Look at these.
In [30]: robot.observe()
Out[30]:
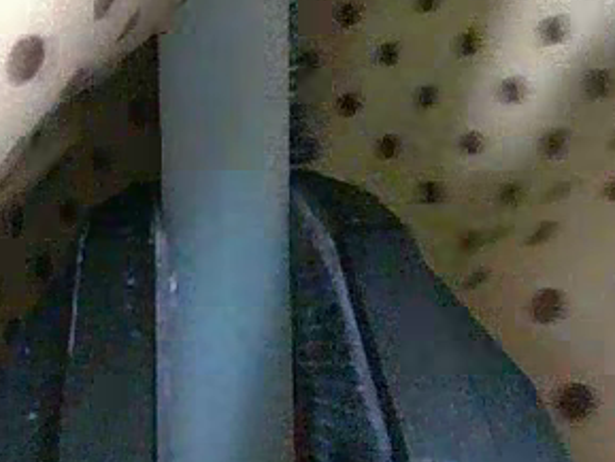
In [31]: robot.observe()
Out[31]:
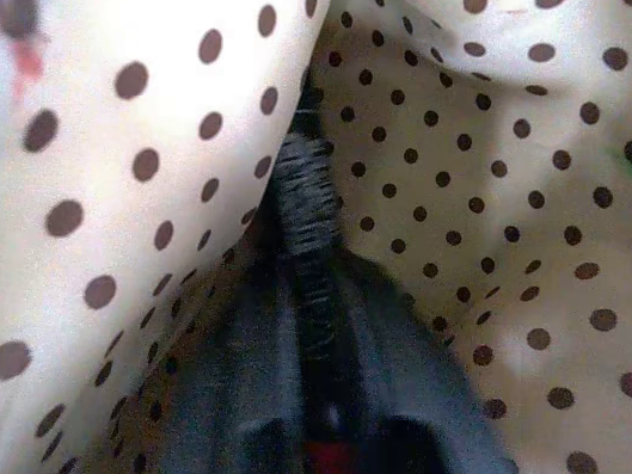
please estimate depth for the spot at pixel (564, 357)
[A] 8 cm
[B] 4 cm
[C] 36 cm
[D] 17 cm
[A] 8 cm
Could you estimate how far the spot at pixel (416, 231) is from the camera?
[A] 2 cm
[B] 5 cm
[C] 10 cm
[C] 10 cm
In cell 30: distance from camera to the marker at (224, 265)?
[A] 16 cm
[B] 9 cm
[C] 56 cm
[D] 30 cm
[B] 9 cm
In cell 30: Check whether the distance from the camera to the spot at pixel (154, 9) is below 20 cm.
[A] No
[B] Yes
[B] Yes
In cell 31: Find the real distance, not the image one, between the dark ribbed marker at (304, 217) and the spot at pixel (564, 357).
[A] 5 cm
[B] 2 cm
[A] 5 cm
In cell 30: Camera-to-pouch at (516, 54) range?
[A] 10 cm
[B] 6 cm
[A] 10 cm
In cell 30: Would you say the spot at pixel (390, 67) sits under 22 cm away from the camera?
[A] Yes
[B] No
[A] Yes
